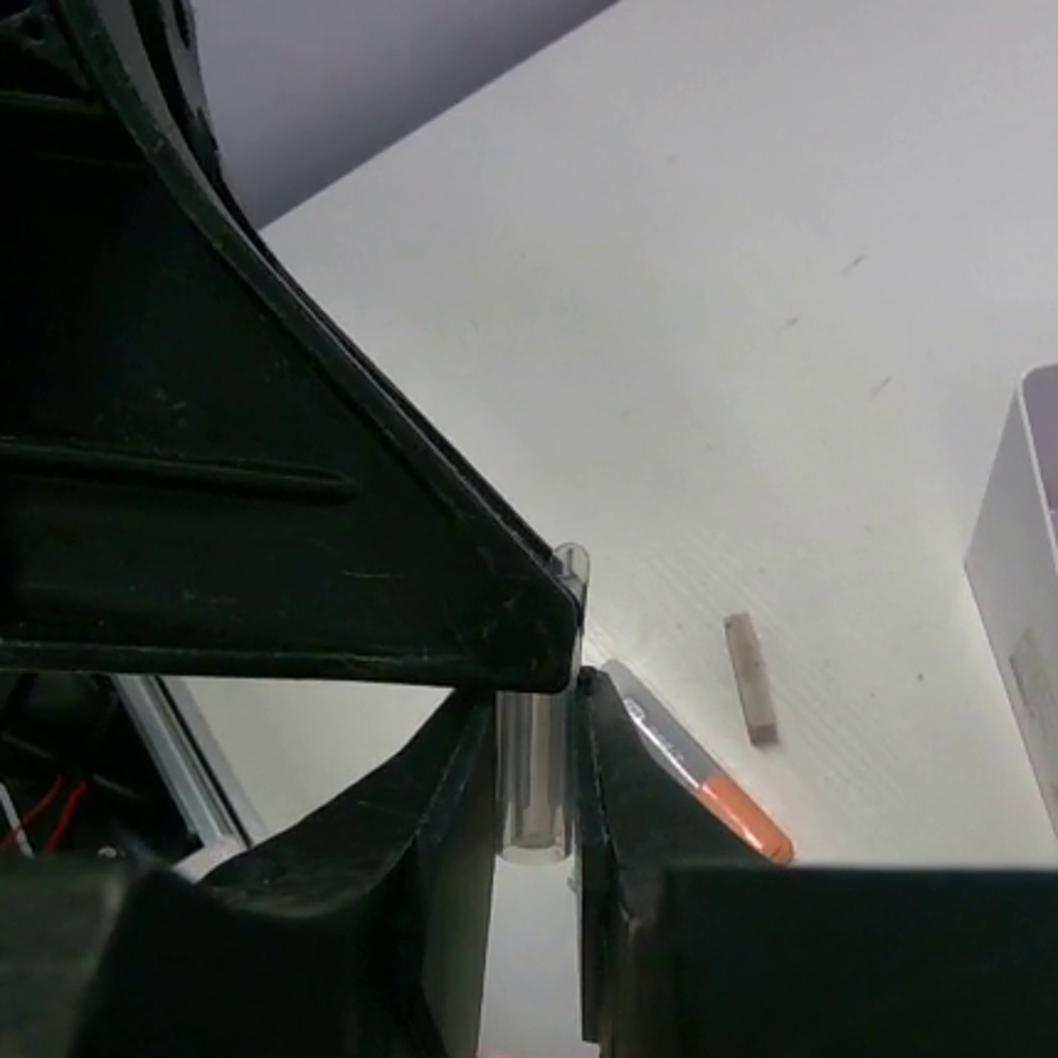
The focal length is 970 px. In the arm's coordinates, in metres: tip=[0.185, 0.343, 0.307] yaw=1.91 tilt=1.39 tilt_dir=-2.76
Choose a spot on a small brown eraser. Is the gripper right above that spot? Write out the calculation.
Small brown eraser: at (746, 657)
Where the gripper would land: (535, 694)
Offset right in the picture ≈ 0.031 m
Offset up in the picture ≈ 0.123 m
Picture right, in the arm's axes = (cos(yaw), sin(yaw)) = (cos(1.91), sin(1.91)) = (-0.333, 0.943)
Picture up, in the arm's axes = (-sin(yaw), cos(yaw)) = (-0.943, -0.333)
Move = offset right × picture right + offset up × picture up = 0.031 × (-0.333, 0.943) + 0.123 × (-0.943, -0.333) = (-0.126, -0.012) m
Goal = tip + move = (0.185, 0.343) + (-0.126, -0.012) = (0.059, 0.331) m
Distance to move = √((-0.126)² + (-0.012)²) = 0.127 m
Lined up (within 0.02 m)? 0.127 ≥ 0.02, so no
